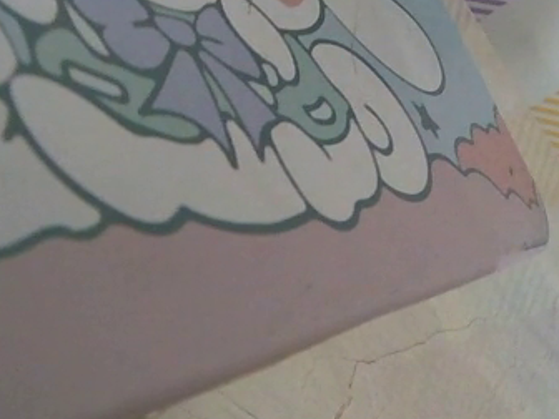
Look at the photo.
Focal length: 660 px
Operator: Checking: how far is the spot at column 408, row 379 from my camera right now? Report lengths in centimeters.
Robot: Approximately 20.4 cm.
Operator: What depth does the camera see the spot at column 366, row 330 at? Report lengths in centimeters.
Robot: Approximately 20.0 cm.
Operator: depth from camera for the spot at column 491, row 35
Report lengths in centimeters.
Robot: Approximately 58.8 cm.
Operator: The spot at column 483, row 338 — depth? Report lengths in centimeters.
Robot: Approximately 26.2 cm.
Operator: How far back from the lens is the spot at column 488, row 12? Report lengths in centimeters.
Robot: Approximately 58.4 cm.
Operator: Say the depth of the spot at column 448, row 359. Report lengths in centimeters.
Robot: Approximately 23.1 cm.
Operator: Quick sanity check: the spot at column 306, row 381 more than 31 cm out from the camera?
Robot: No.
